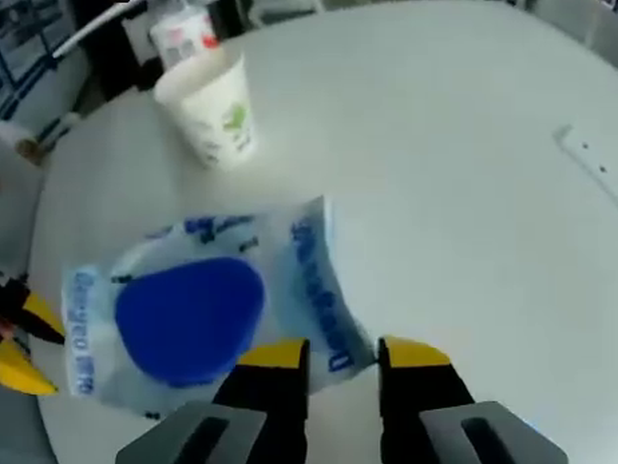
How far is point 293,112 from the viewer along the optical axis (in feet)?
0.809

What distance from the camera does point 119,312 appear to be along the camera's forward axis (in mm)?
158

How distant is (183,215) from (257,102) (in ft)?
0.464

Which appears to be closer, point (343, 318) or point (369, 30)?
point (343, 318)

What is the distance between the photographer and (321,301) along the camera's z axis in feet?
0.439

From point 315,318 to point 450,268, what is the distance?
0.085 m

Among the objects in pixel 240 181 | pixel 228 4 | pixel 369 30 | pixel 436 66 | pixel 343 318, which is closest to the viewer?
pixel 343 318

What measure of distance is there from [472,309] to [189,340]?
0.529 feet

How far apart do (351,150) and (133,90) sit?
0.388 m

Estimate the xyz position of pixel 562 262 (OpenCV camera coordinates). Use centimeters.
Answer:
(17.4, 2.6, 13.8)

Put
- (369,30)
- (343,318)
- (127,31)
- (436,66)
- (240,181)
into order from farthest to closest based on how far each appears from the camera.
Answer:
(127,31)
(369,30)
(436,66)
(240,181)
(343,318)

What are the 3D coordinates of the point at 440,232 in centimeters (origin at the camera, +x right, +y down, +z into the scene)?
(8.3, 0.1, 16.7)

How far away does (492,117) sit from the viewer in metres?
0.217

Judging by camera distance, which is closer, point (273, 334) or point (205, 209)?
point (273, 334)

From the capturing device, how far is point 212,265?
0.165 meters

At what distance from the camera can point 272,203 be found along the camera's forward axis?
19.5cm

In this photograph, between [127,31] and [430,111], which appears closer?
[430,111]

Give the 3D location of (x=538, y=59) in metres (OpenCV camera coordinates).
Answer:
(0.373, -0.280, 0.286)

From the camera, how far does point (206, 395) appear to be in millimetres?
128

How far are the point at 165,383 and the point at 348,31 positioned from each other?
46.6 cm

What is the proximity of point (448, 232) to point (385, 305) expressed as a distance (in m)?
0.064

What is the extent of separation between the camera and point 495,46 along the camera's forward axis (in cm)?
30.7

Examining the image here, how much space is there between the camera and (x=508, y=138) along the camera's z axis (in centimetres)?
20.0
